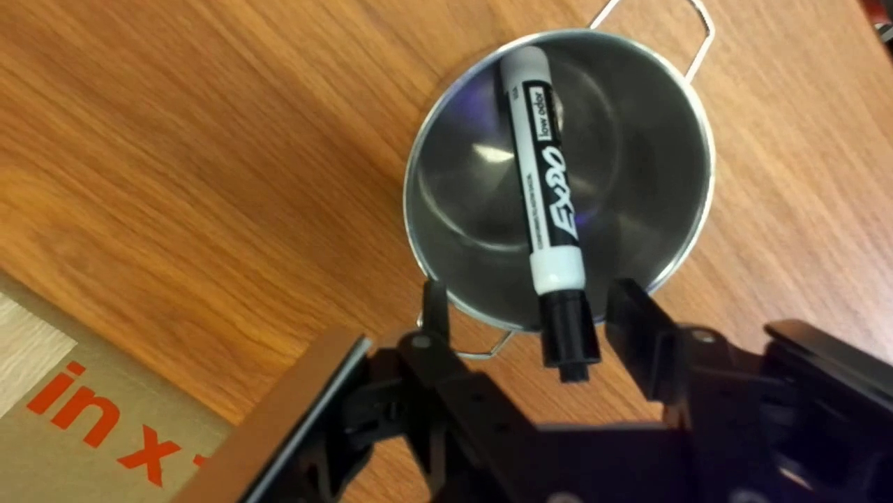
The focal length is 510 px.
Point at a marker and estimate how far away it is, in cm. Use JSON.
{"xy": [568, 339], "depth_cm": 15.7}
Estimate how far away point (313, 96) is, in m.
0.207
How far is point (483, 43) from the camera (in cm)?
20.2
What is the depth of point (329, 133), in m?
0.213
